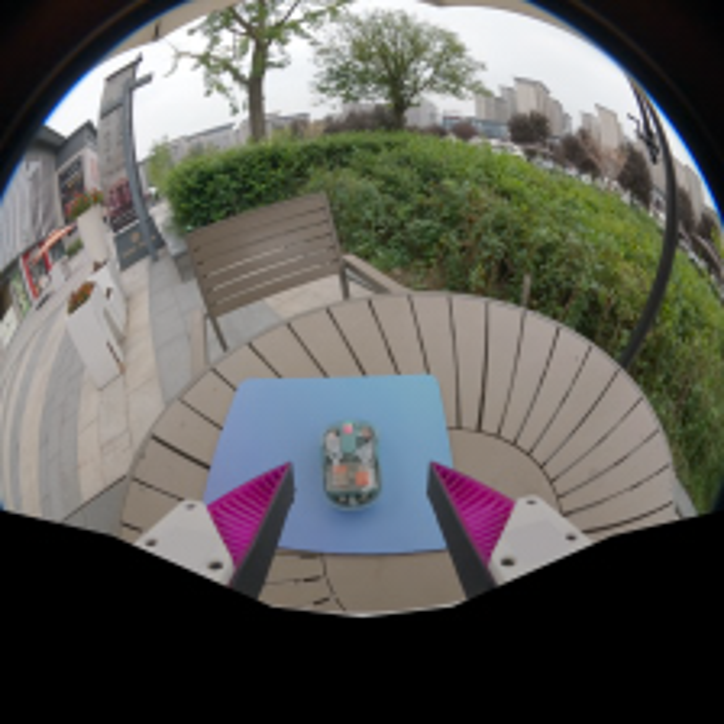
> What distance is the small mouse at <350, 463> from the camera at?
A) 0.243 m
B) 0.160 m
A)
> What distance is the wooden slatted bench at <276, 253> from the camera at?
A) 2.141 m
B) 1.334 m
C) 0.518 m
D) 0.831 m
D)
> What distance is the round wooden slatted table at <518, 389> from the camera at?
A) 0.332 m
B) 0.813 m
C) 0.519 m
A)
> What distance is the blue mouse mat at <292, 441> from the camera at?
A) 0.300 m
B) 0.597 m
A)
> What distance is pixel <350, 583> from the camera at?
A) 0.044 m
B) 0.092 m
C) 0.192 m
C)
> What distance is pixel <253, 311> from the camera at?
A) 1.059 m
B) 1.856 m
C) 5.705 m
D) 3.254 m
B)
